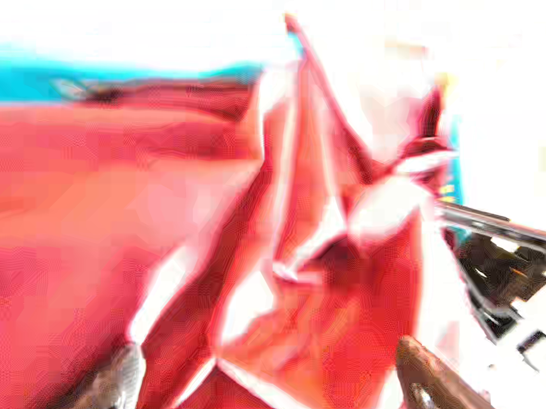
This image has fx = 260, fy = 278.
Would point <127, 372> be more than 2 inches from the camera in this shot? Yes.
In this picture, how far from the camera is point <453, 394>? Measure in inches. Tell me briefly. Maybe 2.7 inches.
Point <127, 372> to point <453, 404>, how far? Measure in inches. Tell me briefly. roughly 3.7 inches
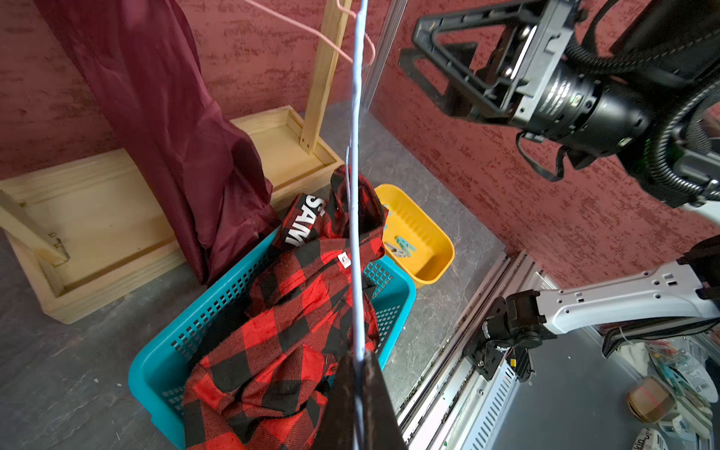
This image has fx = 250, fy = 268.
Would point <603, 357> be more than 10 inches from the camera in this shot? Yes.
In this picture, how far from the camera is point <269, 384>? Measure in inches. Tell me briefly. Maybe 11.8 inches.
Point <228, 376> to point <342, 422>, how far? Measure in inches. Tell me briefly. roughly 11.3 inches
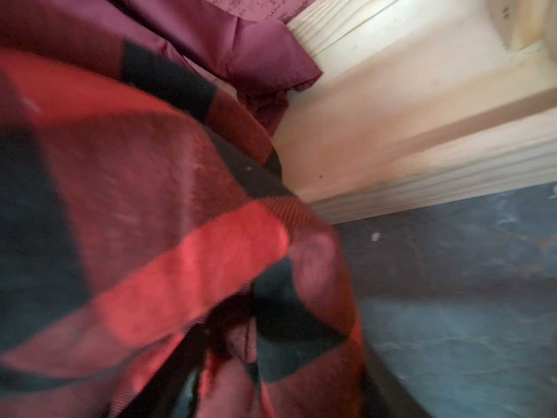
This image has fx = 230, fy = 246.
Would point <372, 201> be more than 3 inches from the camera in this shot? Yes.
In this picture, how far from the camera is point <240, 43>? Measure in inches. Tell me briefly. Maybe 11.4 inches.
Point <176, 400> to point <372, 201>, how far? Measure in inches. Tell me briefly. roughly 6.3 inches
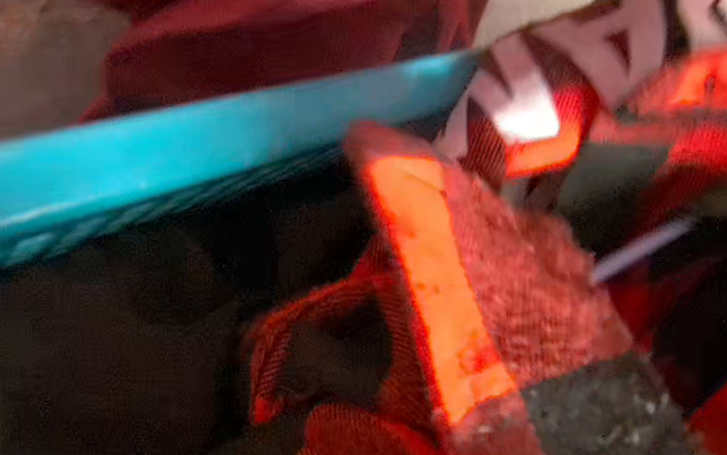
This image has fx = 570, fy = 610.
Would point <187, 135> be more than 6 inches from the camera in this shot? No.
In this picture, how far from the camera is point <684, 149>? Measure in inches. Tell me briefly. Maybe 4.6 inches.
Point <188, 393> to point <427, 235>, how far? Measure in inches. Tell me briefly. roughly 2.6 inches
